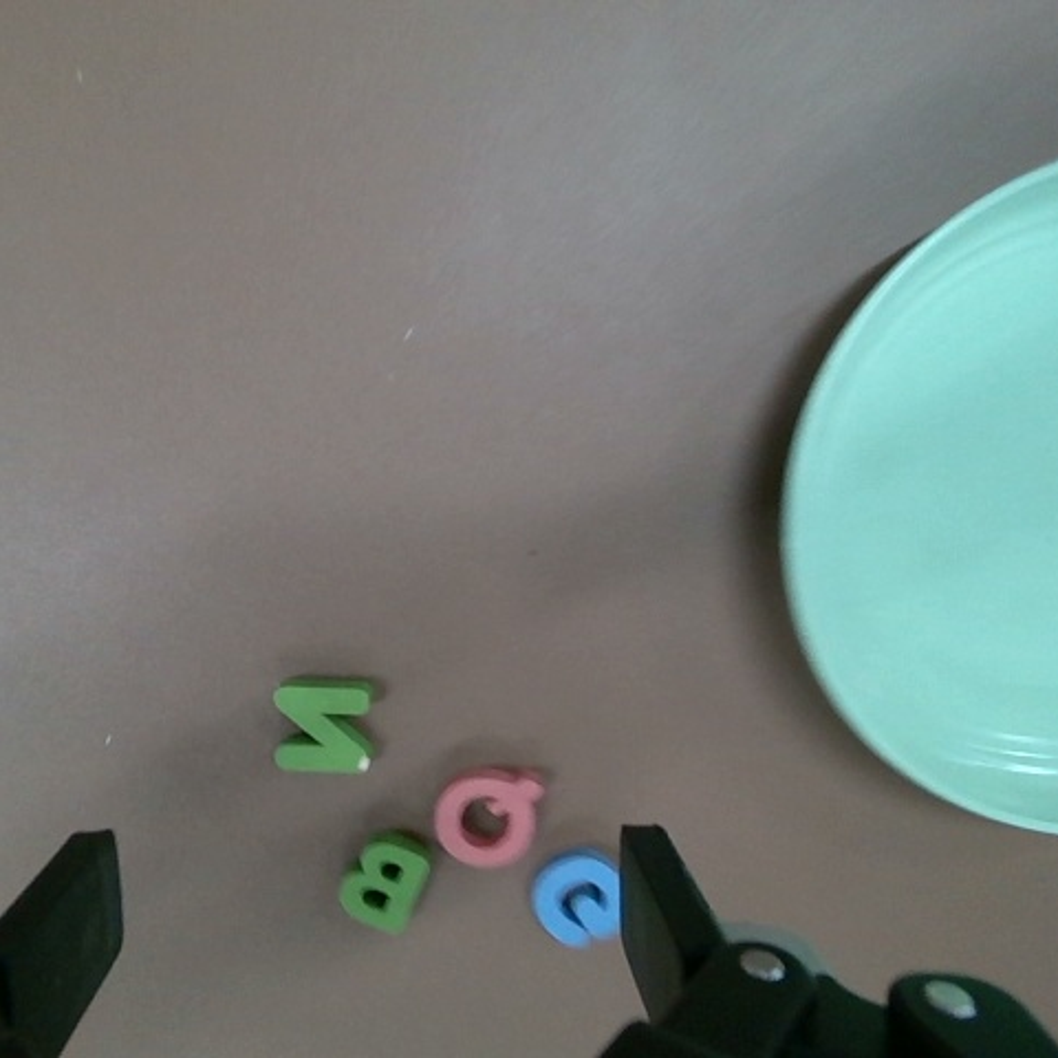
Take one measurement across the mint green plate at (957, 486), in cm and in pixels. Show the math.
True size ≈ 16.8 cm
Opposite edges: (954, 217), (954, 803)
Size in the image = 803 - 217 = 586 px
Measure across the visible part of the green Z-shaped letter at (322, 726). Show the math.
True size ≈ 3.2 cm
Opposite edges: (322, 677), (322, 770)
Size in the image = 770 - 677 = 93 px
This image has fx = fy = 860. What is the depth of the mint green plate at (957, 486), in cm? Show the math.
Depth = focal length × true size / size in the image = 860 × 16.8 / 586 = 24.7 cm
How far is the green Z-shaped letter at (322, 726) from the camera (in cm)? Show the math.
Depth = focal length × true size / size in the image = 860 × 3.2 / 93 = 29.6 cm
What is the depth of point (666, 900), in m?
0.122
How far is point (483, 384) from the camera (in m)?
0.271
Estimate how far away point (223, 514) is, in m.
0.282
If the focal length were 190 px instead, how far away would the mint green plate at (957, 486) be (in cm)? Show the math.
Depth = focal length × true size / size in the image = 190 × 16.8 / 586 = 5.4 cm
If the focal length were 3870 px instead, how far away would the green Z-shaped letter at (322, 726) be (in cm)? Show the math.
Depth = focal length × true size / size in the image = 3870 × 3.2 / 93 = 133.2 cm
